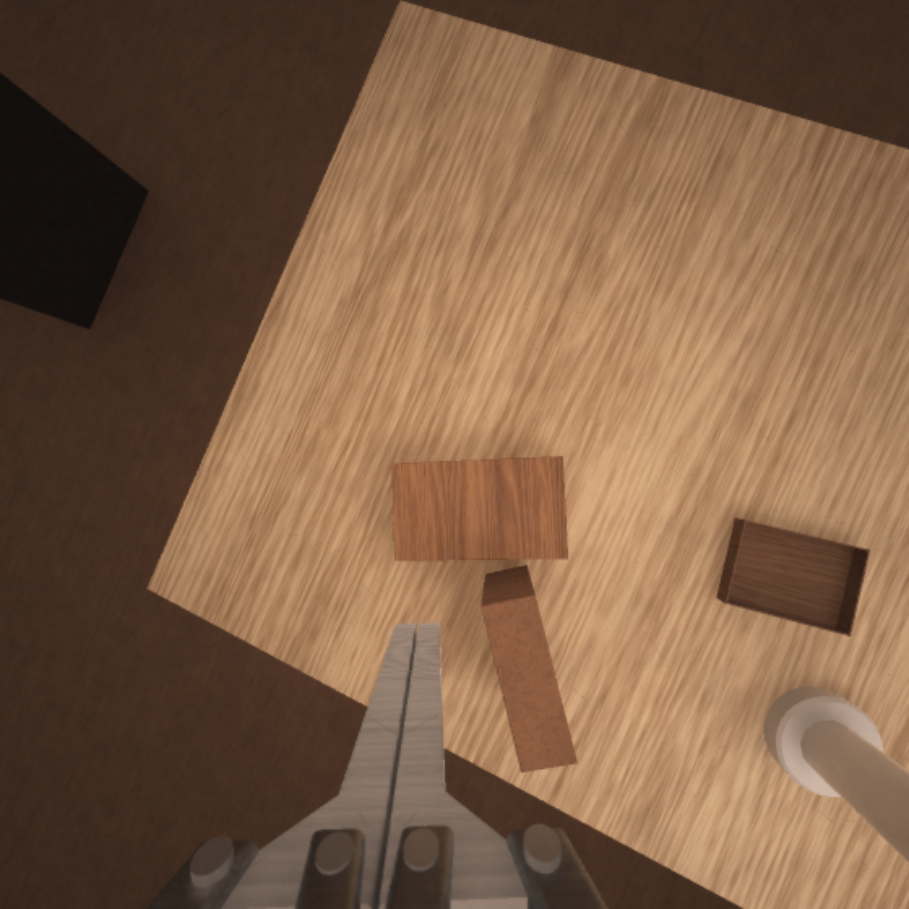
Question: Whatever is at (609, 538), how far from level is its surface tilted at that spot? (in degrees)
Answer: 0

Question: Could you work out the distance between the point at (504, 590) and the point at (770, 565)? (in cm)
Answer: 27.1

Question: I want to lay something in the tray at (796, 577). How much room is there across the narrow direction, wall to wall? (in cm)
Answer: 7.9

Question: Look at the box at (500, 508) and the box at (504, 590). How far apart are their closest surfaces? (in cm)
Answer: 1.4

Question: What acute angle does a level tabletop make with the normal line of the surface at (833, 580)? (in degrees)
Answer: 90

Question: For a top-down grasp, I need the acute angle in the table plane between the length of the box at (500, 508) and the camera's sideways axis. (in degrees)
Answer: 2

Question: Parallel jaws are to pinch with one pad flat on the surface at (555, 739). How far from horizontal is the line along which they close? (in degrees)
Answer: 90

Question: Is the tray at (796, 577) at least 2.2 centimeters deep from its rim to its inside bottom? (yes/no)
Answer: no

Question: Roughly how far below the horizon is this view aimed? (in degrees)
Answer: 83

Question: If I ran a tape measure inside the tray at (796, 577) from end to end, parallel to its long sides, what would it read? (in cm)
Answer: 10.8

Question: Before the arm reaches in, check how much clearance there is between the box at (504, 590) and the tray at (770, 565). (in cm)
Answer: 17.5

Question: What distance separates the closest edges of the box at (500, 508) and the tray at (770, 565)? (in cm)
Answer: 15.6

